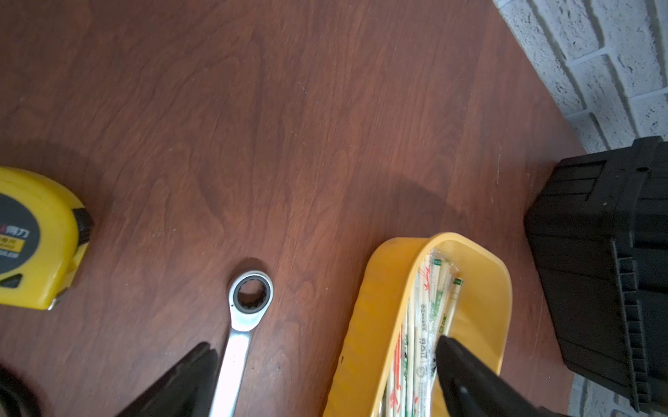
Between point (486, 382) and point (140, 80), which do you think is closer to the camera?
point (486, 382)

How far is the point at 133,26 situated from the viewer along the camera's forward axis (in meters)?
0.138

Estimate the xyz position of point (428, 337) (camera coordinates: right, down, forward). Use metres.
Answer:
(0.103, 0.124, 0.244)

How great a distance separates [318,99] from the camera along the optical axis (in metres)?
0.198

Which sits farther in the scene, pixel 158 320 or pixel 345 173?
pixel 345 173

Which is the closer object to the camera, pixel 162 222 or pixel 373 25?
pixel 162 222

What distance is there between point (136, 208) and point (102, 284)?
4.4 cm

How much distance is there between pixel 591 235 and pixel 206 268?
0.466 meters

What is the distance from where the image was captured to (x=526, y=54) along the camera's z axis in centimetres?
41.0

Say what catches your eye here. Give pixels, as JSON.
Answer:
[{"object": "yellow tape measure", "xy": [36, 238]}]

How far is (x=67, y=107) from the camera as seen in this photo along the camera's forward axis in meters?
0.126

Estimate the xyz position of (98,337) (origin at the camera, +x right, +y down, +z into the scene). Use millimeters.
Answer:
(-134, 69, 135)

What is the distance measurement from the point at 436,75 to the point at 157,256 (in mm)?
315

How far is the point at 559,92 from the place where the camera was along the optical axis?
458 mm

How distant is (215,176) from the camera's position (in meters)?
0.162

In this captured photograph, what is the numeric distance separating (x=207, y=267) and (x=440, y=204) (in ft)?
0.828

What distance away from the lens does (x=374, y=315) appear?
0.187 metres

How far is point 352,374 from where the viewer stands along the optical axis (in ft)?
0.613
